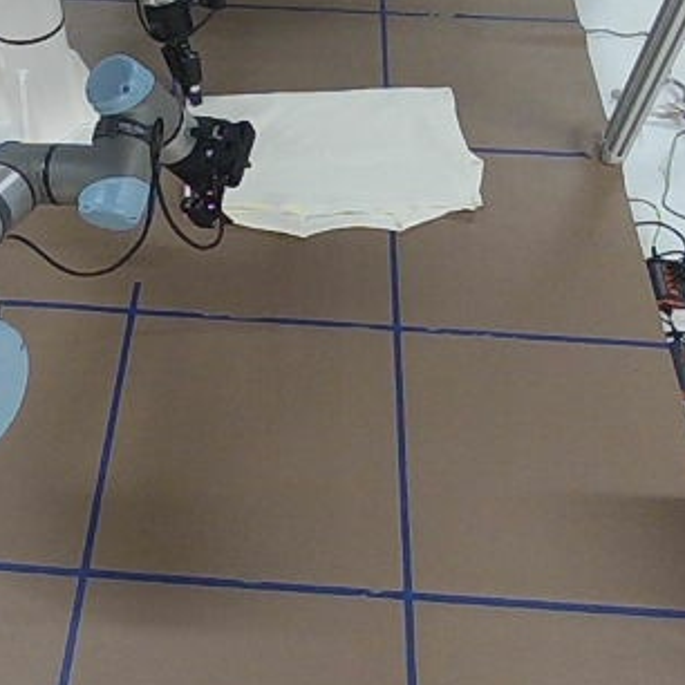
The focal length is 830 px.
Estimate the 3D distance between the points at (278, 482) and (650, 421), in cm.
52.4
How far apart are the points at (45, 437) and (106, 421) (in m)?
0.084
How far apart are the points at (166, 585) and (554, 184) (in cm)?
93.2
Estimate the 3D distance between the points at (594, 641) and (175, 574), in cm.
50.3
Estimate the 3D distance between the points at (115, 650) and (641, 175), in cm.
127.6
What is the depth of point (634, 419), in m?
1.146
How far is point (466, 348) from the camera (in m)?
1.215
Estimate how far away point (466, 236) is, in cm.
133.9
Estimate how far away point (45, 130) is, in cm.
140.5
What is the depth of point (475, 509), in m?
1.067
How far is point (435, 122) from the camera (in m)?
1.456
